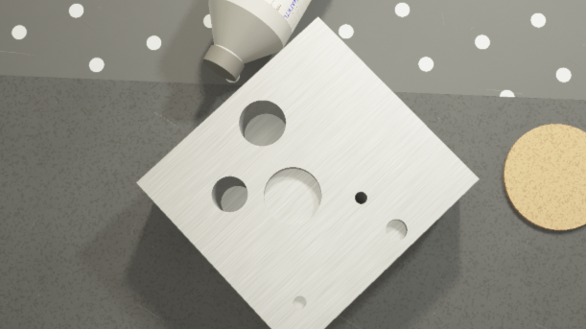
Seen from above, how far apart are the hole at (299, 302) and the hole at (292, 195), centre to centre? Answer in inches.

3

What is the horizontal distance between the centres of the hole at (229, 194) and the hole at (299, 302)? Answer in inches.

4

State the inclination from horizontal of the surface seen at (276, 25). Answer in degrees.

53

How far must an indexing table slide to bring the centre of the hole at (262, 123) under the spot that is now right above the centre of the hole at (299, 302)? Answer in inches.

5

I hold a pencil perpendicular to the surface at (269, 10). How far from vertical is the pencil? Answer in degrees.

32

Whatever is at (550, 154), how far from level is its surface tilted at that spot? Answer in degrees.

0

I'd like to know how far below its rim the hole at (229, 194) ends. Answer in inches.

2

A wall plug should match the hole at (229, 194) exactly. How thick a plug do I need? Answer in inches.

1

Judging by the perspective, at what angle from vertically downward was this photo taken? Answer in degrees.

11

